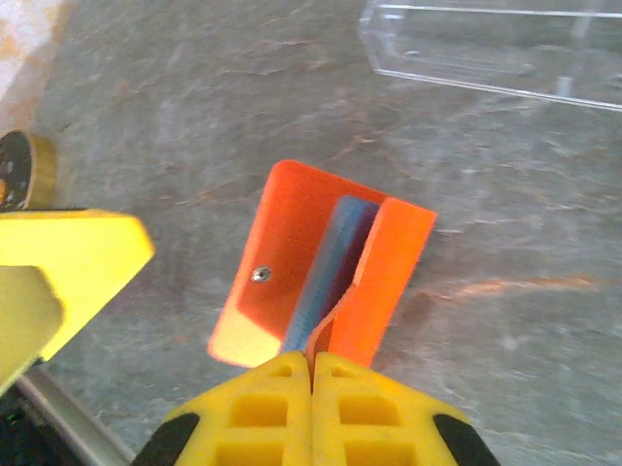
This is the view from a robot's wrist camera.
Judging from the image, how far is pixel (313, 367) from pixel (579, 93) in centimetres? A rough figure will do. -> 17
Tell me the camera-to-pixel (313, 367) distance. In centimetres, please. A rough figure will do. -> 8
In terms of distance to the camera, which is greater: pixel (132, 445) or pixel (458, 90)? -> pixel (132, 445)
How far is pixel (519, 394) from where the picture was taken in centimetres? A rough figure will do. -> 16
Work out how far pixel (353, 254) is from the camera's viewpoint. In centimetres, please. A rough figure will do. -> 14
